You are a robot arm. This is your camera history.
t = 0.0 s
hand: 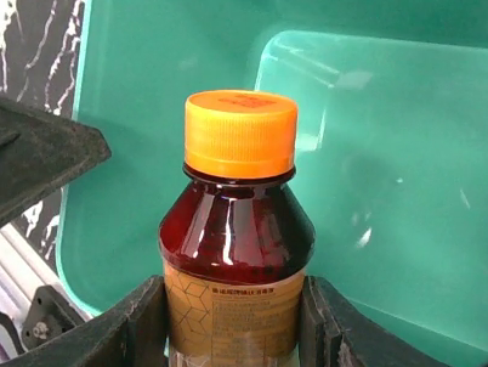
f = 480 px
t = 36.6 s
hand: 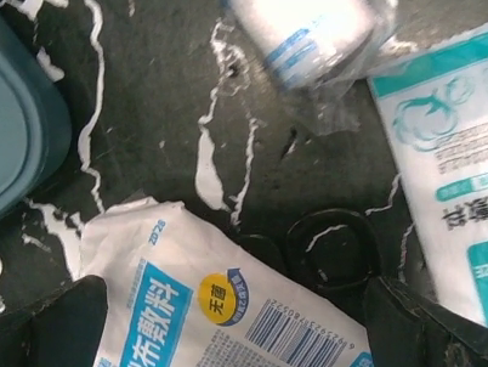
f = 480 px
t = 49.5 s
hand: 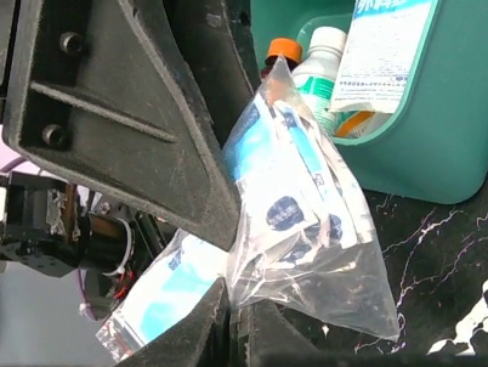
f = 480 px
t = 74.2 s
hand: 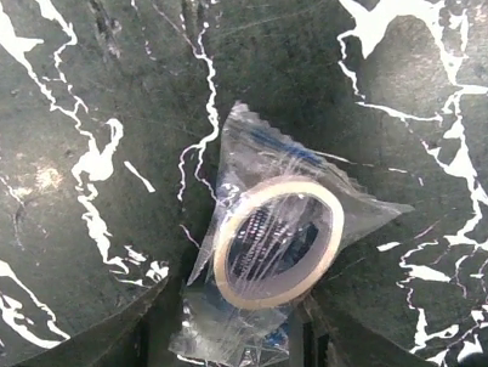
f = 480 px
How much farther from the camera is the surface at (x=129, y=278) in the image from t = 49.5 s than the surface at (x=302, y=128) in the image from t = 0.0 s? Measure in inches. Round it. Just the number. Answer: 9
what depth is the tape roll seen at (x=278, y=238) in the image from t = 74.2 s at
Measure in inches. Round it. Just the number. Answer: 5
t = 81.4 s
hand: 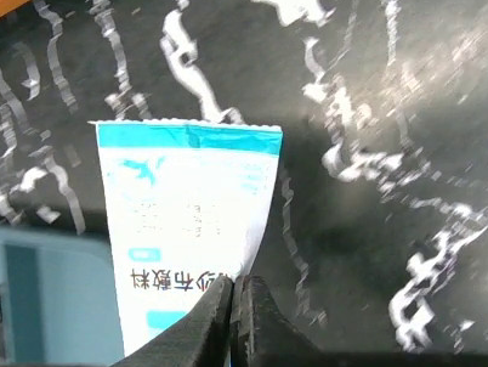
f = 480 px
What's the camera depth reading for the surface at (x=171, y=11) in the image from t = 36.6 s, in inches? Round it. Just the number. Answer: 6
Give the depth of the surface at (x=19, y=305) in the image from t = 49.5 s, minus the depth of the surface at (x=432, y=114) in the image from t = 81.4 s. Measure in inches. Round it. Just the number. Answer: 20
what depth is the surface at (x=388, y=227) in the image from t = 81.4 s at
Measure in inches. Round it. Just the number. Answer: 8
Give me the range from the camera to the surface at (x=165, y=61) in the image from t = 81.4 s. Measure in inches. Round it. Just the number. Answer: 9
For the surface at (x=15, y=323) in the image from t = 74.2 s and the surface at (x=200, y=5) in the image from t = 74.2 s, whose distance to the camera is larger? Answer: surface at (x=15, y=323) in the image from t = 74.2 s
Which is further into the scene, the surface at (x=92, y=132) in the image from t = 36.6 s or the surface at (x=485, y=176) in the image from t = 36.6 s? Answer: surface at (x=92, y=132) in the image from t = 36.6 s
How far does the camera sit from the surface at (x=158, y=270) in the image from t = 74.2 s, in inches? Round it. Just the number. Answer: 6
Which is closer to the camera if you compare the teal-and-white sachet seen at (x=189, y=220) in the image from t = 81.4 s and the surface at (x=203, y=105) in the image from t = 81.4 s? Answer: teal-and-white sachet seen at (x=189, y=220) in the image from t = 81.4 s
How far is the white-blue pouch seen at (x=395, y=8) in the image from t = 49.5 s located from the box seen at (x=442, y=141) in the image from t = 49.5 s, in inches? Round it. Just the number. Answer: 4
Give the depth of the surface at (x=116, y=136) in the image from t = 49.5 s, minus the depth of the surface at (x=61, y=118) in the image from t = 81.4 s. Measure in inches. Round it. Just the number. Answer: -4
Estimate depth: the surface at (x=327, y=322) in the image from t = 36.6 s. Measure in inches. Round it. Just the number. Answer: 5
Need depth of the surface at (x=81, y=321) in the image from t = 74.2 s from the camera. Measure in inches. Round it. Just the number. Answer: 7
